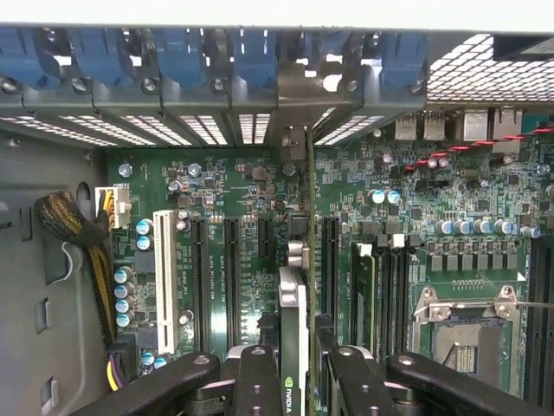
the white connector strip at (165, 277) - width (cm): 1.3
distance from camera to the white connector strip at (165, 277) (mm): 202
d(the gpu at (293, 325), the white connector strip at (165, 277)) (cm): 9.8
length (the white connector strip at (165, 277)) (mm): 86
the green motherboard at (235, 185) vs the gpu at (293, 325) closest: gpu
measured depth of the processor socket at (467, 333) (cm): 22.9
